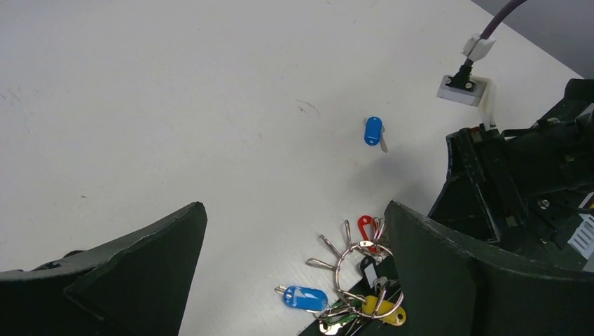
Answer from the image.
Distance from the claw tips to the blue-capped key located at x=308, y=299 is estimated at 8.4 inches.
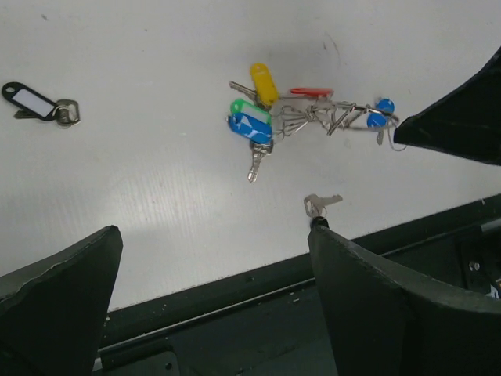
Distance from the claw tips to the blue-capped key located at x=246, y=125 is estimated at 8.7 inches.
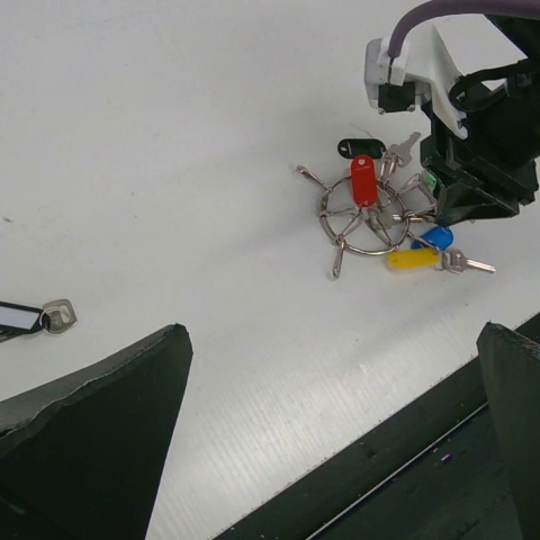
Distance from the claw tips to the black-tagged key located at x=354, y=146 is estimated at 13.9 inches.
